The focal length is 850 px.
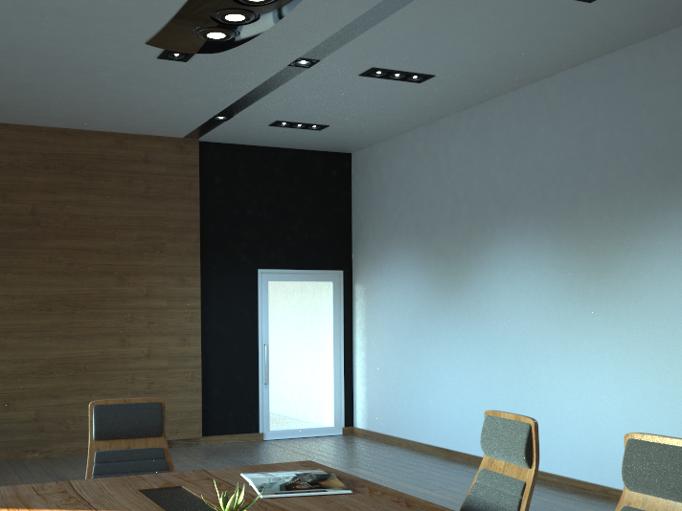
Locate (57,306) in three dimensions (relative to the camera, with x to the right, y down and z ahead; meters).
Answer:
(-3.19, 0.57, 9.39)

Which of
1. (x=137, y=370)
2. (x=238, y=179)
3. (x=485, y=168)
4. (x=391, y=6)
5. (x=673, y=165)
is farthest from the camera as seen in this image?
(x=238, y=179)

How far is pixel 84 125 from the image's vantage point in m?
9.50

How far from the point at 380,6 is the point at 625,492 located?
4131 mm

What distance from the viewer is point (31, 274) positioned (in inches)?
366

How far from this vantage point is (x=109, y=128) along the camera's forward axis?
967 centimetres

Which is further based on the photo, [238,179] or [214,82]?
[238,179]

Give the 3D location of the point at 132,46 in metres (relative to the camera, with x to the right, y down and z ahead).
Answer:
(-1.66, -1.66, 6.85)

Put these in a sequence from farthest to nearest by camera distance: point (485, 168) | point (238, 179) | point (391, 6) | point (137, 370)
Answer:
1. point (238, 179)
2. point (137, 370)
3. point (485, 168)
4. point (391, 6)

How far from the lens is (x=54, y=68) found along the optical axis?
290 inches

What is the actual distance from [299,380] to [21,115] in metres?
4.60

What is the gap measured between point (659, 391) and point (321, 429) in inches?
202

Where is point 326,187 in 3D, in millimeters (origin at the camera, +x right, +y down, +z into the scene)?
(-198, -883, 11174)

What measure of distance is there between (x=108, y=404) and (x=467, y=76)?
4947 millimetres

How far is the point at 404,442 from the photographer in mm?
9924

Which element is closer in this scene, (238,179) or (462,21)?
(462,21)

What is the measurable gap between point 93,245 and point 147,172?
108cm

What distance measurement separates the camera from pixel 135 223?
32.4ft

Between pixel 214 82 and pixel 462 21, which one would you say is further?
pixel 214 82

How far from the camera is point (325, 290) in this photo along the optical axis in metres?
11.1

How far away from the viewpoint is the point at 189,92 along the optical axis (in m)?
8.24

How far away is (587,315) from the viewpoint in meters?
7.44

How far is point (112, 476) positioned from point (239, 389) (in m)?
6.28
